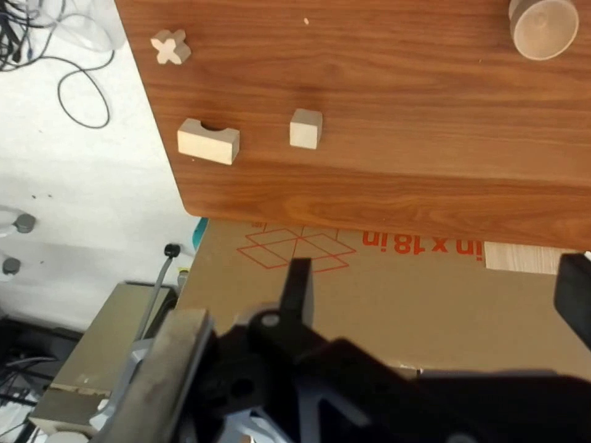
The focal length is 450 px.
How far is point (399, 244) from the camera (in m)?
0.606
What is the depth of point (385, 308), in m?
0.551
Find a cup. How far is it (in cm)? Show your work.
Position in the image: (545, 27)
Endpoints: (510, 30), (577, 30)
Size in the image = 577 − 510 = 67 px
True size ≈ 4.9 cm
Distance = focal length × true size ÷ size in the image = 450 × 4.9 ÷ 67 = 32.9 cm
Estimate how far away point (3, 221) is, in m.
2.055
